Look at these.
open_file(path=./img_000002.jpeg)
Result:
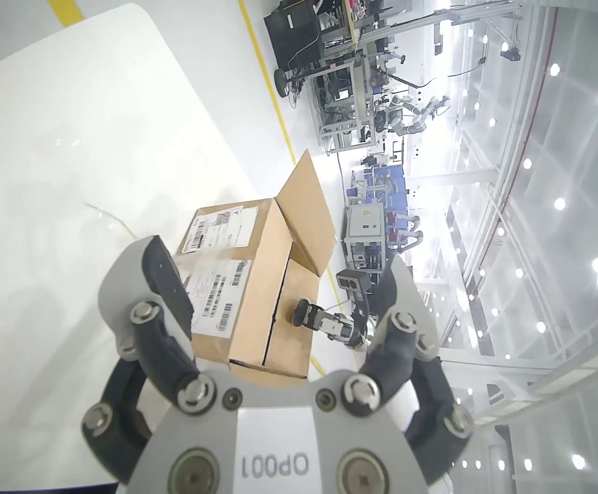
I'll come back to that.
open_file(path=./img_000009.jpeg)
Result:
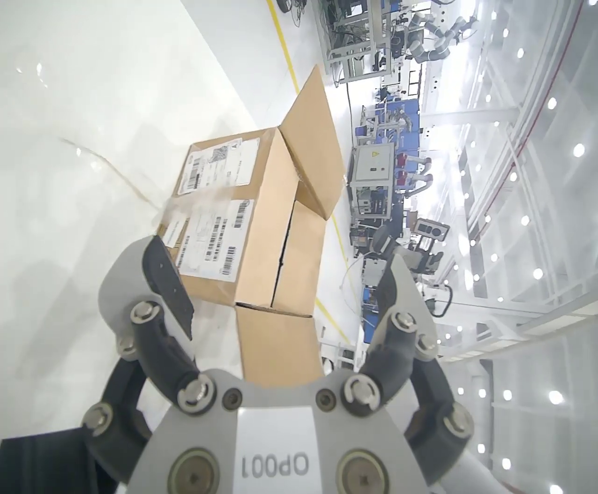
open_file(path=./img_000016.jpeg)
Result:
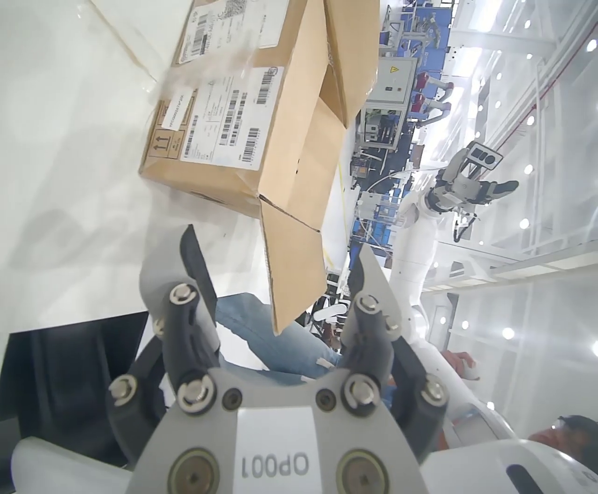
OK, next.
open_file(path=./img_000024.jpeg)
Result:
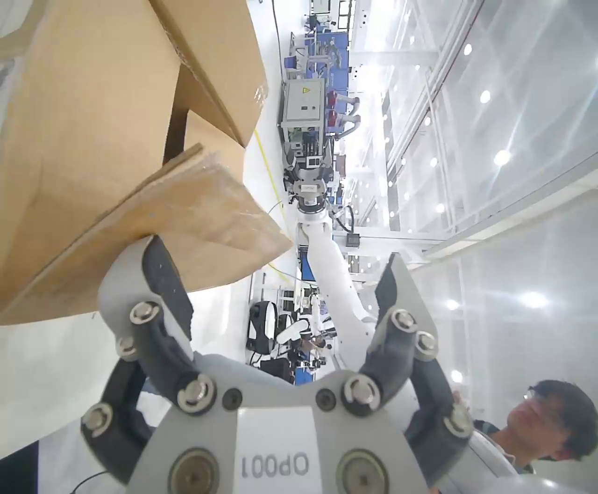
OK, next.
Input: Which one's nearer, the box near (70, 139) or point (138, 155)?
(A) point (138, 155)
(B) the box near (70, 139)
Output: (B)
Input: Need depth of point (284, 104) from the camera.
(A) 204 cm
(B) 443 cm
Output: (B)
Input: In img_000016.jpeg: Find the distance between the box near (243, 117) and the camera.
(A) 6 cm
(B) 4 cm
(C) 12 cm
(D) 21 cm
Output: (D)
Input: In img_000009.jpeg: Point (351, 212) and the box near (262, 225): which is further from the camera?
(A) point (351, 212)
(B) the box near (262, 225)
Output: (A)
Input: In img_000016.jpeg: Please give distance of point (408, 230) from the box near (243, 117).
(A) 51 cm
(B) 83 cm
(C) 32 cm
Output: (A)
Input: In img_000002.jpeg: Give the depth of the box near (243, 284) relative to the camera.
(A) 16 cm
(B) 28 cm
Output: (B)
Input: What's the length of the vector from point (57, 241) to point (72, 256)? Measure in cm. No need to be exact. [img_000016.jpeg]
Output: 2 cm
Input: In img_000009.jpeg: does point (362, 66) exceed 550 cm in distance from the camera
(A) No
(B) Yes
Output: (A)
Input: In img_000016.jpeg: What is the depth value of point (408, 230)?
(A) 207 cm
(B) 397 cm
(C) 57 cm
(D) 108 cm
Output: (C)
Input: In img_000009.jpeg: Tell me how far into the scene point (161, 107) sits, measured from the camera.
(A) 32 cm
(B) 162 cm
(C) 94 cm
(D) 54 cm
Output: (A)
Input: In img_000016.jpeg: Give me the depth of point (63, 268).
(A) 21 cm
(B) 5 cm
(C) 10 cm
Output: (A)
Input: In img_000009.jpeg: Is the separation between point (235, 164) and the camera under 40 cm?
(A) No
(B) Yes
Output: (B)
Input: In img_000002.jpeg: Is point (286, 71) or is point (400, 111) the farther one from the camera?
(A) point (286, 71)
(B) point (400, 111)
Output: (B)
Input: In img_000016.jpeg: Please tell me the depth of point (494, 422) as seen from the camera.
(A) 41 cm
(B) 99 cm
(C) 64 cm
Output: (A)
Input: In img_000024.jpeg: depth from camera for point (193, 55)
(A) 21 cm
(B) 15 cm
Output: (A)
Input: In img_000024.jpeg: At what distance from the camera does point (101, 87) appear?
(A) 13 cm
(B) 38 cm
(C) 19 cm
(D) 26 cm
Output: (A)
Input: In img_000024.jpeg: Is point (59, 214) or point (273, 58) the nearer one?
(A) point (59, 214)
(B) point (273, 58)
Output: (A)
